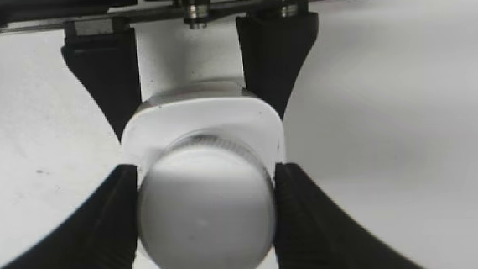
How far are the gripper fingertips from the cap @ <205, 218>? (in meters)
0.017 meters.
